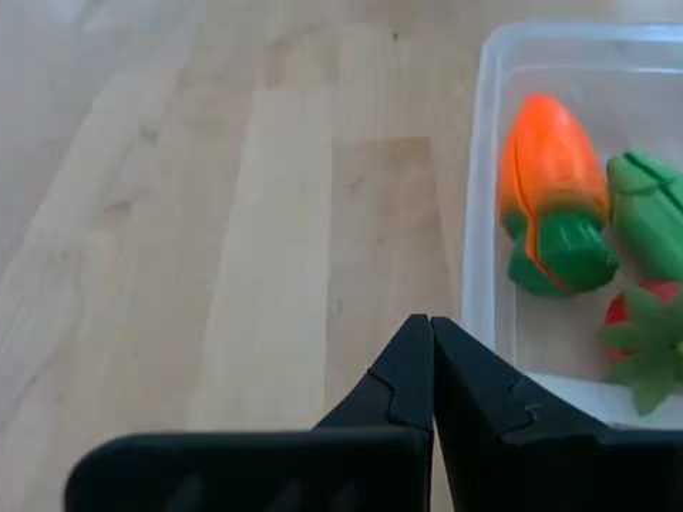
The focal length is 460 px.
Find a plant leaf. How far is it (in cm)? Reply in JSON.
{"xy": [652, 388], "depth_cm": 14.4}
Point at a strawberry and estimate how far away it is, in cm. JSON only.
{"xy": [668, 334], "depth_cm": 13.6}
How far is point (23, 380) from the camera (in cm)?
16.7
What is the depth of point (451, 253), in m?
0.187
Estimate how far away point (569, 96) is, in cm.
22.9
